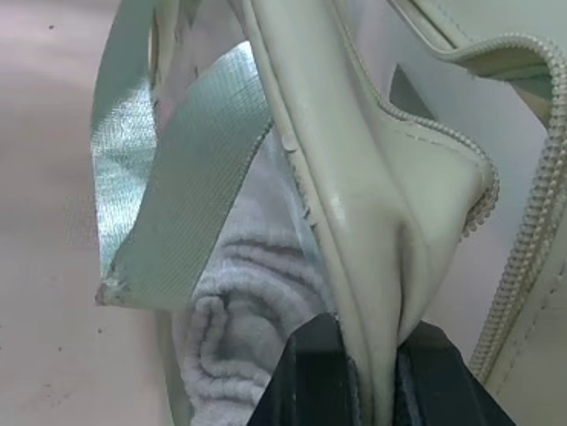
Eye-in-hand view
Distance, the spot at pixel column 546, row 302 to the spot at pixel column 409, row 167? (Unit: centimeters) Just about 3.2 cm.
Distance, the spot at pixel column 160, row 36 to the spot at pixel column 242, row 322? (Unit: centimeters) Just about 11.2 cm.
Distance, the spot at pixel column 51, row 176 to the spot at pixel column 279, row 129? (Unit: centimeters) Just about 21.1 cm.
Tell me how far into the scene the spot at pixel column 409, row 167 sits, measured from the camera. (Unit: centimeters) About 9.0 cm from the camera.
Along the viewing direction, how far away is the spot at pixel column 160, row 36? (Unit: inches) Its depth is about 8.2 in.
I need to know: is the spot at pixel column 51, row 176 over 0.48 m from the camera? no
